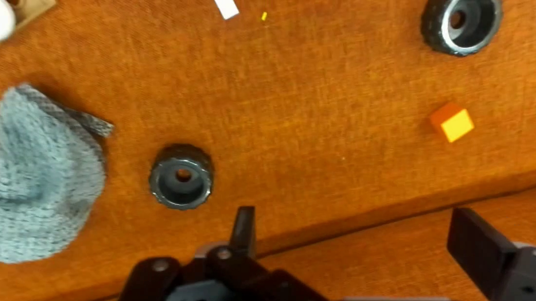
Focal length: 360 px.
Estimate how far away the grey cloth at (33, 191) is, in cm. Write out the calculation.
Actual size ~ 14.3 cm
Opposite edges: (6, 263), (65, 109)
Size in pixels = sqrt((65 - 6)**2 + (263 - 109)**2) = 165 px
Distance from the camera = focal length * actual size / size in pixels = 360 * 14.3 / 165 = 31.2 cm
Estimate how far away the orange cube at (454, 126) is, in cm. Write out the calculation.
Actual size ~ 3.7 cm
Opposite edges: (441, 106), (462, 137)
Size in pixels = sqrt((462 - 441)**2 + (137 - 106)**2) = 37 px
Distance from the camera = focal length * actual size / size in pixels = 360 * 3.7 / 37 = 36.0 cm
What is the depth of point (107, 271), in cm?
38.9
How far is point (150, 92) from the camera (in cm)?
31.4
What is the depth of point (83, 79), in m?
0.301
